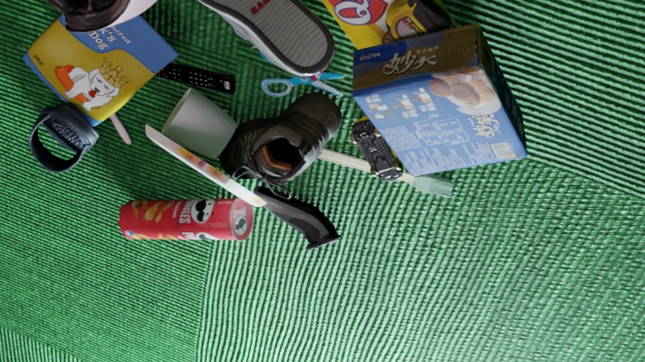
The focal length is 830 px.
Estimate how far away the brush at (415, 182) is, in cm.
123.3
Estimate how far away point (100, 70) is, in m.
1.16
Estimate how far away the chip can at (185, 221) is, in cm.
140.7
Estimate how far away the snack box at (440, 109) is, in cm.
100.7
